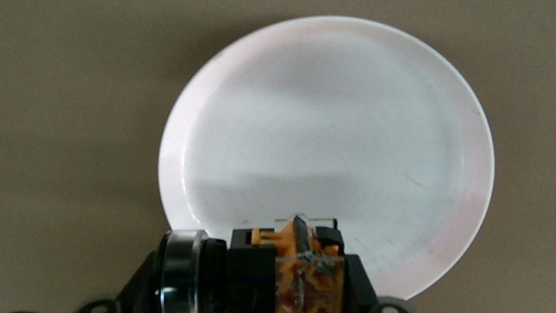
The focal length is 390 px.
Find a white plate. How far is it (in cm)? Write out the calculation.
Pixel: (322, 116)
Edge pixels: (181, 95), (491, 194)
Apparent size = √((491 - 181)² + (194 - 95)²) = 325 px
Real size ≈ 17.6 cm
Depth = focal length · real size / apparent size = 390 · 17.6 / 325 = 21.1 cm
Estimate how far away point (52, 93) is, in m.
0.225
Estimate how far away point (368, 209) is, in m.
0.243
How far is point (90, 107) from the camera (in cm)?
22.7
